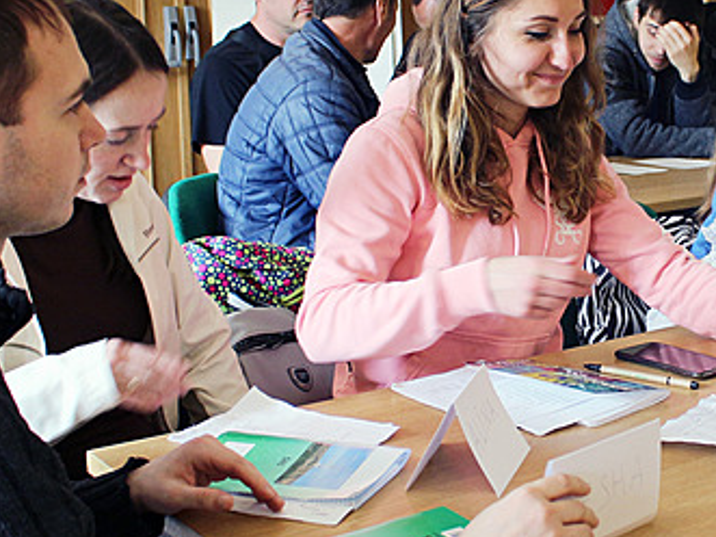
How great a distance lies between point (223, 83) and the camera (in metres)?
4.43

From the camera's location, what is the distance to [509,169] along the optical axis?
2019 mm

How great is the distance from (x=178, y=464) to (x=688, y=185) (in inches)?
109

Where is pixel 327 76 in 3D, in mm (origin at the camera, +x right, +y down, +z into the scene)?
(-78, -505, 3252)

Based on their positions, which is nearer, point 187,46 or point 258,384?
point 258,384

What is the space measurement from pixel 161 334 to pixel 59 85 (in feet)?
3.14

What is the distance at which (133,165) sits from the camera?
68.9 inches

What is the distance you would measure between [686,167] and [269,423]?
9.80 ft

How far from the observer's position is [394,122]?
77.4 inches

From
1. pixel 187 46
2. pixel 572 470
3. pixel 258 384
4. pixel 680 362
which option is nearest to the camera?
pixel 572 470

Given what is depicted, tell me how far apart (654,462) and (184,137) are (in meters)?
5.00

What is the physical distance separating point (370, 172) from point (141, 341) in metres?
0.44

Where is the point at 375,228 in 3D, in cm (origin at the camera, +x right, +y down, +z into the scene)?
(3, -6, 190)

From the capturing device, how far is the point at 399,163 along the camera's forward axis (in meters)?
1.92

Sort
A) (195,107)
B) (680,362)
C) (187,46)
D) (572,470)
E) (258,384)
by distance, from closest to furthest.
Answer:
(572,470), (680,362), (258,384), (195,107), (187,46)

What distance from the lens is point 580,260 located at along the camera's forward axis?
213 centimetres

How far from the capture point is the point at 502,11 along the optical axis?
1929mm

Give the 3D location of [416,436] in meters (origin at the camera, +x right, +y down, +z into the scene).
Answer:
(0.08, 0.22, 1.58)

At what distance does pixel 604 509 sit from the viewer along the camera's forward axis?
1.21 metres

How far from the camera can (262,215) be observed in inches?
129

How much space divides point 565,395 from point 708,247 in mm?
1031

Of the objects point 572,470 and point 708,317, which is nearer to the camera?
point 572,470

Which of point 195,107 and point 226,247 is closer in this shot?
point 226,247
